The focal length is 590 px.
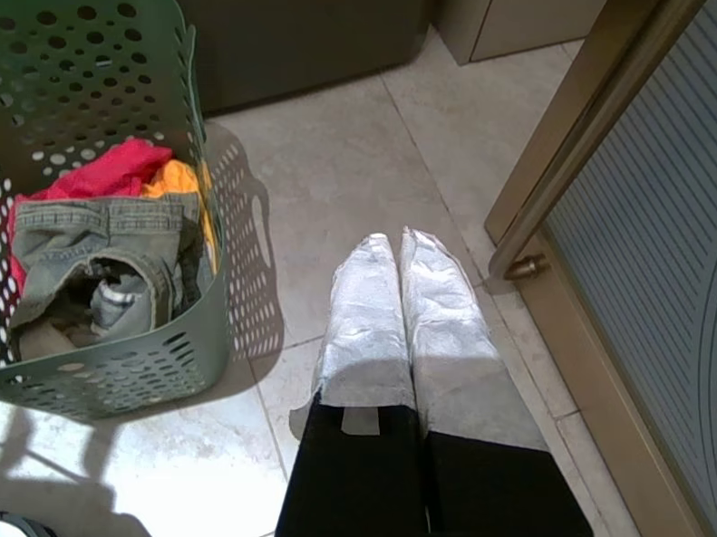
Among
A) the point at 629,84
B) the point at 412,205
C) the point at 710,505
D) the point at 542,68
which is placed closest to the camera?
the point at 629,84

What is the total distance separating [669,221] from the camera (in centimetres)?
53.3

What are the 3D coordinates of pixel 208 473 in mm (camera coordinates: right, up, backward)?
(-170, -231, -660)

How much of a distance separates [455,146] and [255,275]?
1.196 ft

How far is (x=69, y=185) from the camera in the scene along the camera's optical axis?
69.8 cm

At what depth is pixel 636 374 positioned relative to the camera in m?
0.643

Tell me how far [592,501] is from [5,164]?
2.648 feet

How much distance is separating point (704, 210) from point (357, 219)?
17.41 inches

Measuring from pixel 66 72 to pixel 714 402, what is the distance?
29.10 inches

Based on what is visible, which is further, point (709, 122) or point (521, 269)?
point (521, 269)

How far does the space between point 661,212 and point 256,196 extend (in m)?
0.512

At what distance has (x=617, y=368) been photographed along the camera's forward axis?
0.668m

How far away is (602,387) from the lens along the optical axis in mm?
688

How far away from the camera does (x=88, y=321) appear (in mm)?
614

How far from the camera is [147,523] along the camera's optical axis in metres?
0.630

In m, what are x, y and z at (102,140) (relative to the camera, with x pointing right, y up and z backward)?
(-0.321, 0.161, -0.730)

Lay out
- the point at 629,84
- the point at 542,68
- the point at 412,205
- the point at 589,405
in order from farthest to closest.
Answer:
the point at 542,68 → the point at 412,205 → the point at 589,405 → the point at 629,84

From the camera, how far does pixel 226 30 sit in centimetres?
74.3

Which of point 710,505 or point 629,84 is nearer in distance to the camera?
point 629,84

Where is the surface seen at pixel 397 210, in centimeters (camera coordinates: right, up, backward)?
(5.4, 8.4, -83.7)

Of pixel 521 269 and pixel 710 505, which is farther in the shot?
pixel 521 269

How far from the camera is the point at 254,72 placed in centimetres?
82.2

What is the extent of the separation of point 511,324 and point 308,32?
0.478 metres
